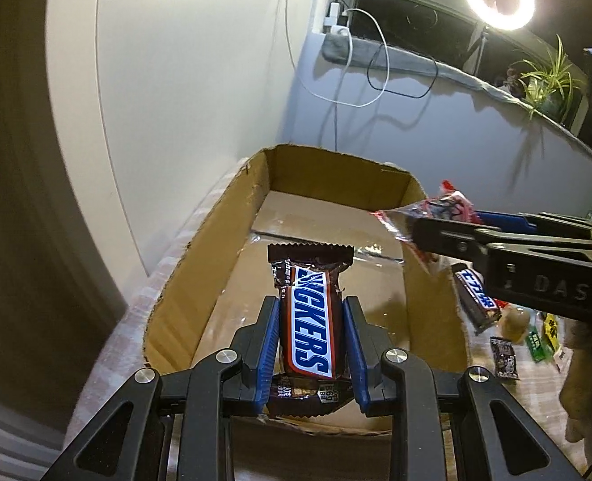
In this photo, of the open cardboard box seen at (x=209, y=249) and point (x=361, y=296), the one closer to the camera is the open cardboard box seen at (x=209, y=249).
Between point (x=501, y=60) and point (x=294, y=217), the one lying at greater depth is point (x=501, y=60).
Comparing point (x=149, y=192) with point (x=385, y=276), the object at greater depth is point (x=385, y=276).
